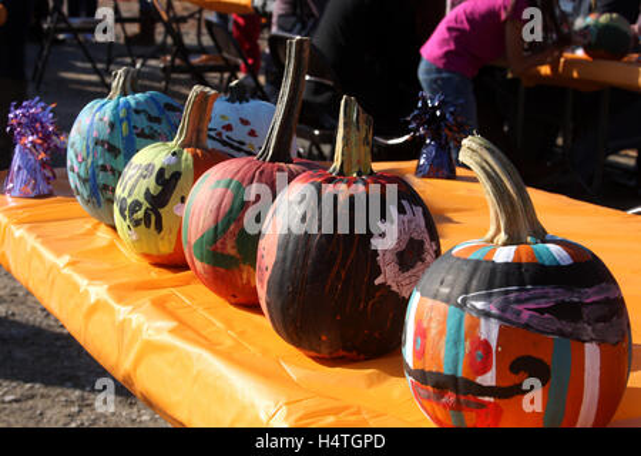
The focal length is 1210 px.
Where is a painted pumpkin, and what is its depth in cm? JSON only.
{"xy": [516, 322], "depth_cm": 121.3}
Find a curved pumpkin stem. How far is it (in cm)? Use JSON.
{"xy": [287, 104], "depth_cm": 150.7}
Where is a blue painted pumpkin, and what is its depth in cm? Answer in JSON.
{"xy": [114, 140], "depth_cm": 181.2}
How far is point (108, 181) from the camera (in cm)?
181.5
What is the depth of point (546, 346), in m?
1.21
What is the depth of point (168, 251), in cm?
167.8
